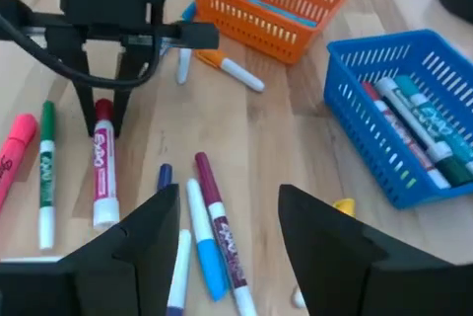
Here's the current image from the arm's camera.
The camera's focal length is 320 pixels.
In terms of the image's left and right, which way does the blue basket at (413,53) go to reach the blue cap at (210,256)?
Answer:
left
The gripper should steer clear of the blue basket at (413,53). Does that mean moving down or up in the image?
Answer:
down
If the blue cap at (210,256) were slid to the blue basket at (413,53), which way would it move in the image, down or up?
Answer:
up
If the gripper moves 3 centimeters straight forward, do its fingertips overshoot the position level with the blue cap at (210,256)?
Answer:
no
